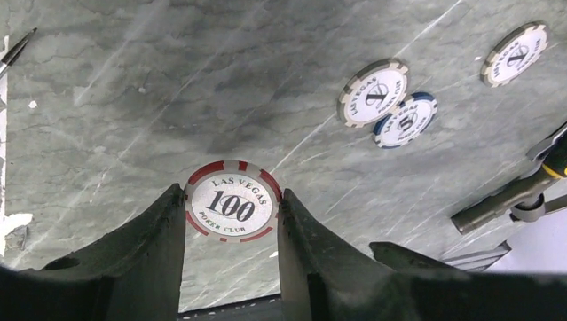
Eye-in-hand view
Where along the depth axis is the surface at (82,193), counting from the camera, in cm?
16.1 cm
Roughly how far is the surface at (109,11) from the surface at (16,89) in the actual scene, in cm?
4.0 cm
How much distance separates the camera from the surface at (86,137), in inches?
5.5 in
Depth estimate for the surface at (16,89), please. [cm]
11.5 cm
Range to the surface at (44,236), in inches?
6.7 in
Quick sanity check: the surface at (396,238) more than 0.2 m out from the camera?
Yes
